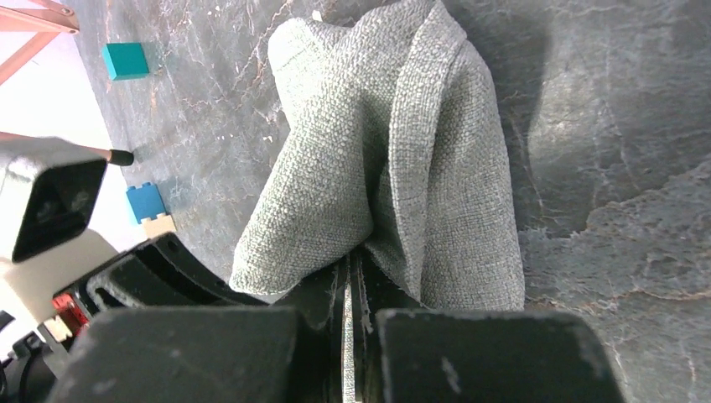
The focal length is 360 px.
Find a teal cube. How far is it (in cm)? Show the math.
Location: (124, 58)
Endpoints: (123, 43), (127, 79)
Size in pixels = √((127 - 123)² + (79 - 43)²) = 36 px
Physical size ≈ 2.9 cm
Distance from the camera = focal length · physical size / size in pixels = 360 · 2.9 / 36 = 29.0 cm
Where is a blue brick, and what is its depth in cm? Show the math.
Location: (144, 196)
Endpoints: (141, 187), (151, 218)
Size in pixels = √((151 - 141)² + (218 - 187)²) = 33 px
Physical size ≈ 3.7 cm
Distance from the camera = focal length · physical size / size in pixels = 360 · 3.7 / 33 = 40.4 cm
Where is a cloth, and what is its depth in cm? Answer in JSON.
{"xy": [336, 203], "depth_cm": 9.6}
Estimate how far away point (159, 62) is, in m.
0.28
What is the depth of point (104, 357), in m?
0.03
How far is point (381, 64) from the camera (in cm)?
9.0
